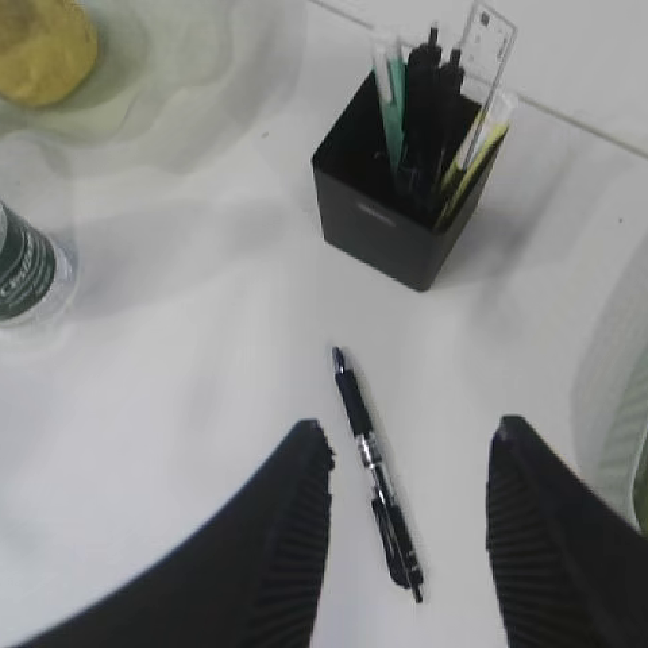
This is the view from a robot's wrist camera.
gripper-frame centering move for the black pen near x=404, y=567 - Right 0.2 cm / down 20.2 cm.
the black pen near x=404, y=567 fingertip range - 25.9 cm.
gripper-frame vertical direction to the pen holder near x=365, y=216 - Down.
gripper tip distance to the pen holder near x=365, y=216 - 22.5 cm.
